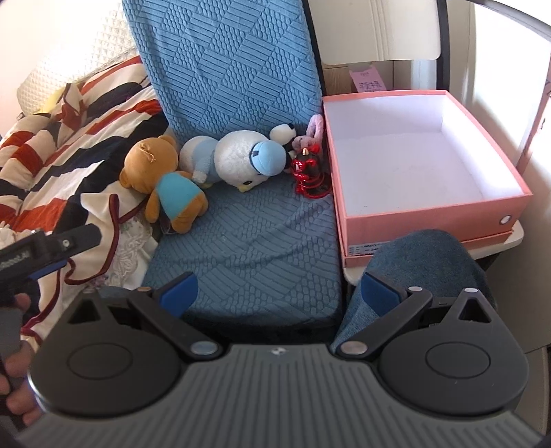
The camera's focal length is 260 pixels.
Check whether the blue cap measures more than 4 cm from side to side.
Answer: Yes.
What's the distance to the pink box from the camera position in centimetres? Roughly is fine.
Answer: 46
